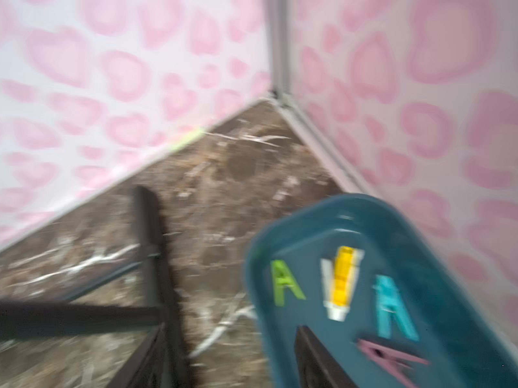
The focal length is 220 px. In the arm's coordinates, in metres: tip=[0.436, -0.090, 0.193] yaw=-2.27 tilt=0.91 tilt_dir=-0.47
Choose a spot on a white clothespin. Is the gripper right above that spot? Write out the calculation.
White clothespin: pixel (336, 310)
Spot straight below the gripper: (273, 306)
Offset right in the picture ≈ 0.067 m
Offset up in the picture ≈ -0.002 m
Picture right, in the arm's axes = (cos(yaw), sin(yaw)) = (cos(-2.27), sin(-2.27)) = (-0.644, -0.765)
Picture up, in the arm's axes = (-sin(yaw), cos(yaw)) = (0.765, -0.644)
Move = offset right × picture right + offset up × picture up = 0.067 × (-0.644, -0.765) + (-0.002) × (0.765, -0.644) = (-0.045, -0.050) m
Target = tip + move = (0.436, -0.090) + (-0.045, -0.050) = (0.391, -0.140) m
Distance to move = √((-0.045)² + (-0.050)²) = 0.067 m
Lined up (within 0.02 m)? 0.067 ≥ 0.02, so no
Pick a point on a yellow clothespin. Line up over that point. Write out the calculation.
Yellow clothespin: pixel (343, 279)
Spot straight below the gripper: (273, 306)
Offset right in the picture ≈ 0.077 m
Offset up in the picture ≈ 0.027 m
Picture right, in the arm's axes = (cos(yaw), sin(yaw)) = (cos(-2.27), sin(-2.27)) = (-0.644, -0.765)
Picture up, in the arm's axes = (-sin(yaw), cos(yaw)) = (0.765, -0.644)
Move = offset right × picture right + offset up × picture up = 0.077 × (-0.644, -0.765) + 0.027 × (0.765, -0.644) = (-0.029, -0.076) m
Target = tip + move = (0.436, -0.090) + (-0.029, -0.076) = (0.407, -0.166) m
Distance to move = √((-0.029)² + (-0.076)²) = 0.081 m
Lined up before moving (within 0.02 m)? 0.081 ≥ 0.02, so no
